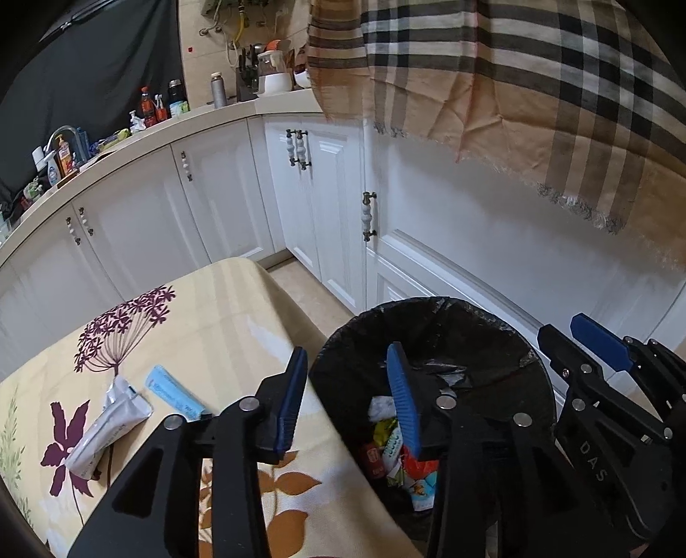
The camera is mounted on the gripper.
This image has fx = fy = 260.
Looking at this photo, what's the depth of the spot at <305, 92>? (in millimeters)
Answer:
About 478 millimeters
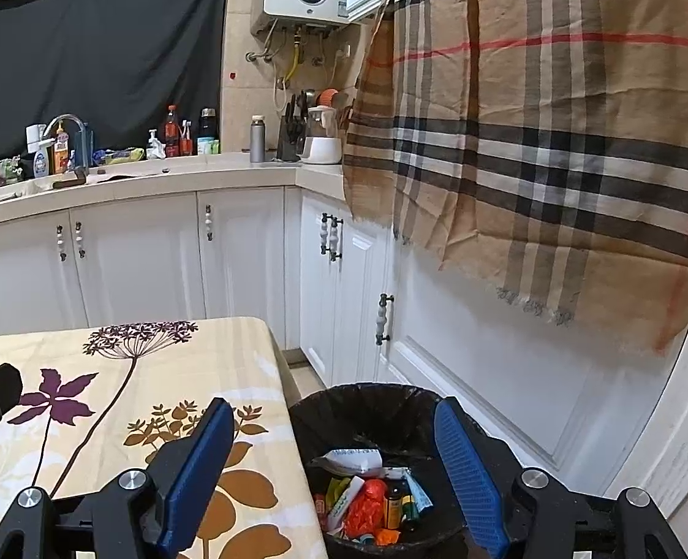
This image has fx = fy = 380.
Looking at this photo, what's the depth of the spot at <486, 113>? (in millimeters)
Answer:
About 414 millimeters
